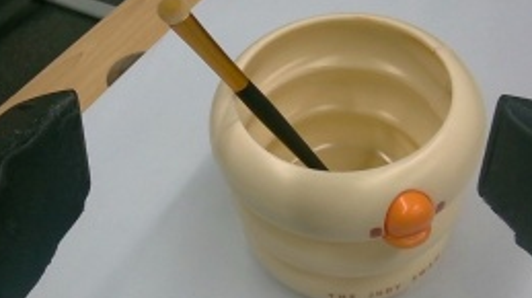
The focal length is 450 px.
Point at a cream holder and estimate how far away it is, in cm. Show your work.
Pixel: (366, 83)
Opposite edges: (306, 20), (410, 284)
Size in the image = √((410 - 306)² + (284 - 20)²) = 284 px
True size ≈ 12.2 cm
Distance = focal length × true size / size in the image = 450 × 12.2 / 284 = 19.3 cm
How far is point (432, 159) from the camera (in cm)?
14.1
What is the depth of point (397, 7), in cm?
34.3
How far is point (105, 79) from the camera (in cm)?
37.5
